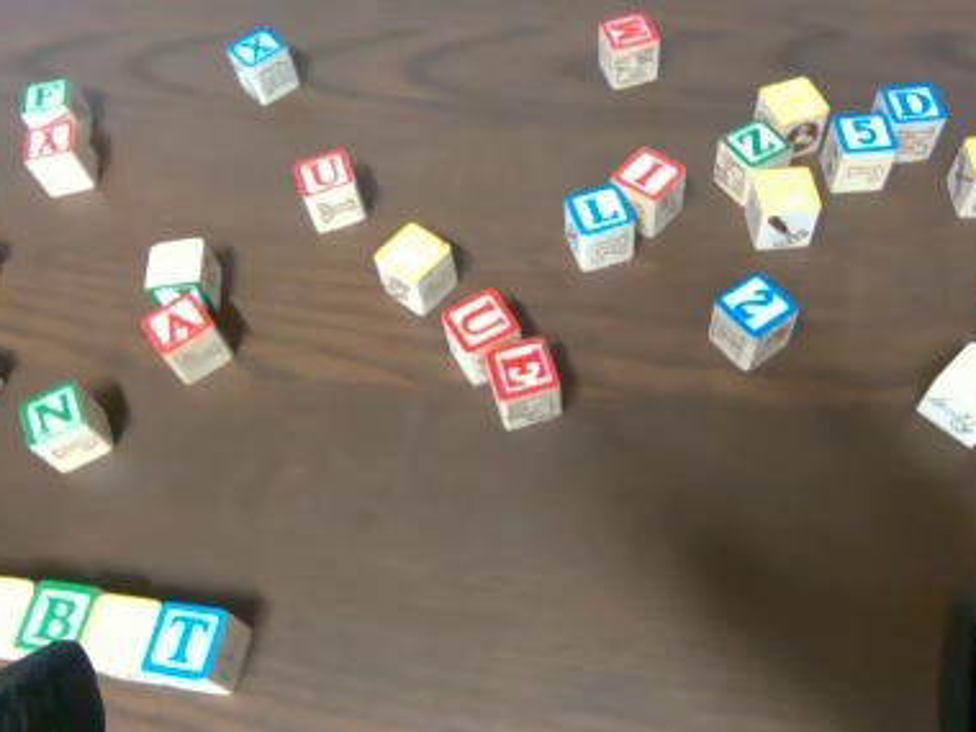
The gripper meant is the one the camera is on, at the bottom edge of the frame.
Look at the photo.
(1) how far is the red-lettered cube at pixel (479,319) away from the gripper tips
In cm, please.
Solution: Right now, the red-lettered cube at pixel (479,319) is 32.9 centimetres from the gripper tips.
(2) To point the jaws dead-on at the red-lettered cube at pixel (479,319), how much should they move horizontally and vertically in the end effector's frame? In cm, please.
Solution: Aligning the claw with the red-lettered cube at pixel (479,319) in the gripper's own frame takes 1.9 centimetres to the left and 5.6 centimetres down.
